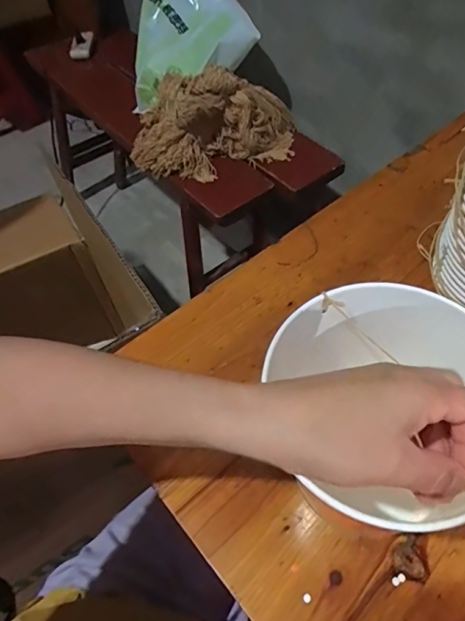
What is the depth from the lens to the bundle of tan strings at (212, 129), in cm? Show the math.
Edge pixels: (136, 136), (294, 136)
Actual span across the line of sight ≈ 34.1 cm
Span in pixels = 294 − 136 = 158 px
Focal length ≈ 430 px
Distance from the camera = focal length × actual span / span in pixels = 430 × 34.1 / 158 = 92.8 cm
